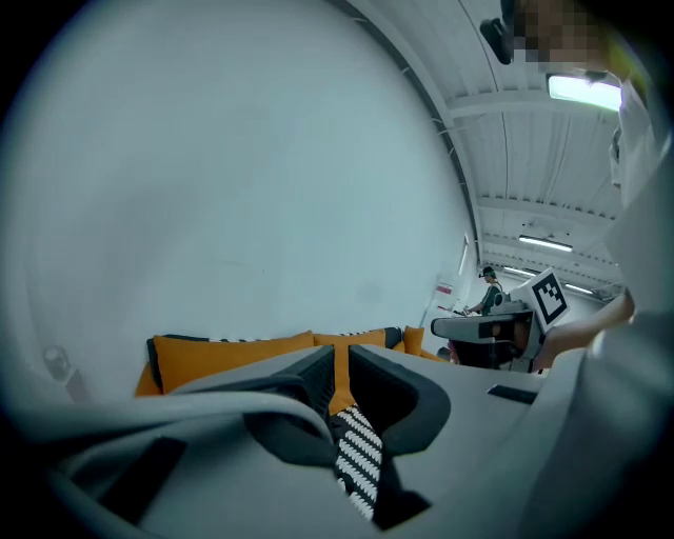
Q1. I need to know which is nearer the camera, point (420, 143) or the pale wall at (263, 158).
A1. Should be the pale wall at (263, 158).

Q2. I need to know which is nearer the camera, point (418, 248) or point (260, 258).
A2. Should be point (260, 258).

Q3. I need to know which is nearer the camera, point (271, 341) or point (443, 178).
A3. Should be point (271, 341).

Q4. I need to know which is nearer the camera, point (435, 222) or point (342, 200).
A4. Should be point (342, 200).

